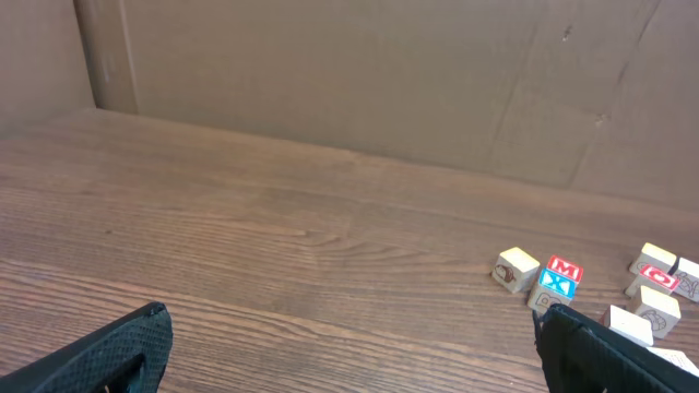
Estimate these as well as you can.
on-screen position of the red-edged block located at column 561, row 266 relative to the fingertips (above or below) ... above
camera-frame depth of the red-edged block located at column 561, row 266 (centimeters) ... 35
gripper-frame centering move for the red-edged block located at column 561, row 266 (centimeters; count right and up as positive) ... (+21, -15)
